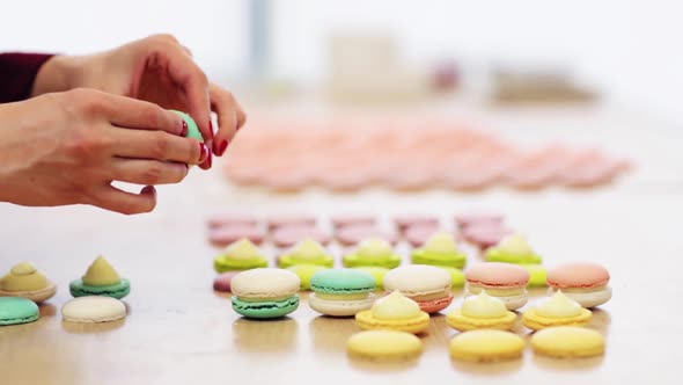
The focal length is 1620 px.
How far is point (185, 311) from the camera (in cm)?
112.2
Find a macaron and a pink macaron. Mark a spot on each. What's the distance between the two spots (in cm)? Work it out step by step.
Macaron: pixel (486, 346), depth ≈ 99.4 cm
Pink macaron: pixel (581, 282), depth ≈ 111.0 cm
Offset in the image plane ≈ 8.2 cm
Depth offset = 111.0 − 99.4 = 11.6 cm
Straight-line distance = √(offset in the image plane² + depth offset²) = √(8.2² + 11.6²) = 14.2 cm
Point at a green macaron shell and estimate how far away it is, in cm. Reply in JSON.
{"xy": [265, 307], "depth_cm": 108.7}
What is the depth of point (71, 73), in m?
1.331
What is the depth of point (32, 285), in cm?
113.7
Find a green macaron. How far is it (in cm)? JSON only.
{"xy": [100, 290], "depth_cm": 114.5}
